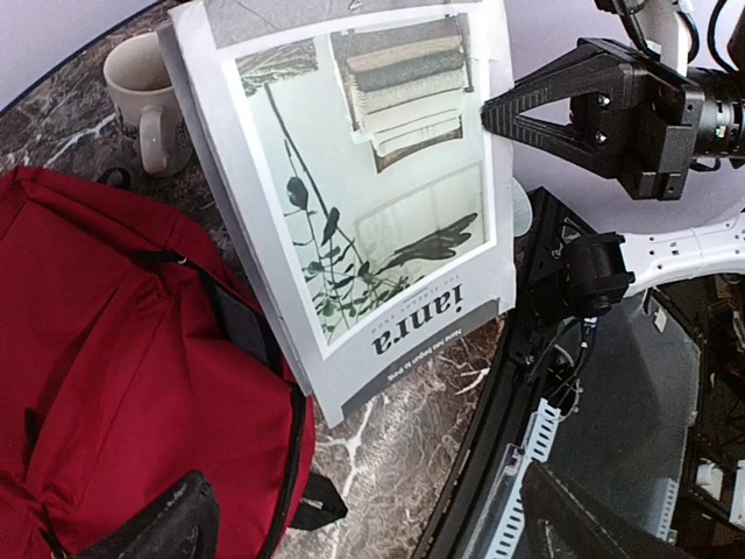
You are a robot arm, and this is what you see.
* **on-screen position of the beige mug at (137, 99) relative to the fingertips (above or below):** above
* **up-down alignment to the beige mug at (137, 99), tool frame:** 11.4 cm up
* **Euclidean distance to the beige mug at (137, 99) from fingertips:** 33.4 cm
